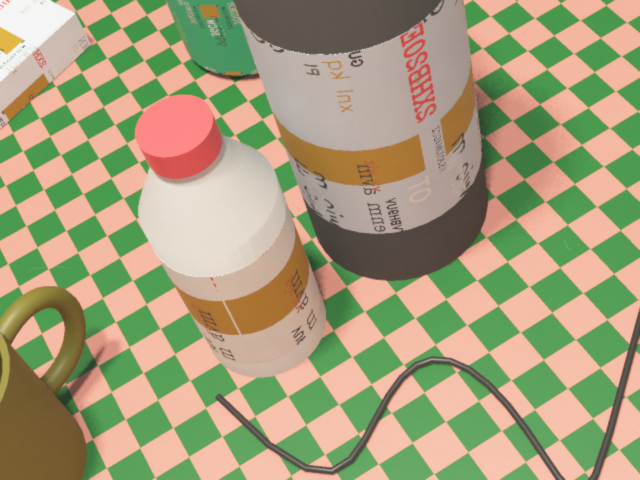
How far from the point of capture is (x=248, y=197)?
1.400 feet

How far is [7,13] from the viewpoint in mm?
653

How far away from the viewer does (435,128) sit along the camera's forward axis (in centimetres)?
44.9

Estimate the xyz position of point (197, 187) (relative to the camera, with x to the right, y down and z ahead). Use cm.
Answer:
(-4.6, -2.0, 41.6)

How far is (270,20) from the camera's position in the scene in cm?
39.8

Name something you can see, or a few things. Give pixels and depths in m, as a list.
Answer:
- mug (33,405): 0.456 m

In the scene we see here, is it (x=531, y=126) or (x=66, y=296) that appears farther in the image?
(x=531, y=126)

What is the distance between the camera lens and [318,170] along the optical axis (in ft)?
1.54

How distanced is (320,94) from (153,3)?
28.6cm

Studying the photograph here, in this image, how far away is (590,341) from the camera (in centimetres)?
48.8

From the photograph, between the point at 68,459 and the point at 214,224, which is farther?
the point at 68,459

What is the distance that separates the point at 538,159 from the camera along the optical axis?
550 millimetres

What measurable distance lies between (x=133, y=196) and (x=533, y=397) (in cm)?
23.9

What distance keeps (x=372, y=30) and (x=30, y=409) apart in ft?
0.68

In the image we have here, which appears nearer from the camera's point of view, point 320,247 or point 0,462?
point 0,462

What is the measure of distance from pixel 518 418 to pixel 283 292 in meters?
0.11

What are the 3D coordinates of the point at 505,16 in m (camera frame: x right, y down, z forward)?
(0.102, -0.123, 0.609)

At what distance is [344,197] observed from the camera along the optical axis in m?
0.48
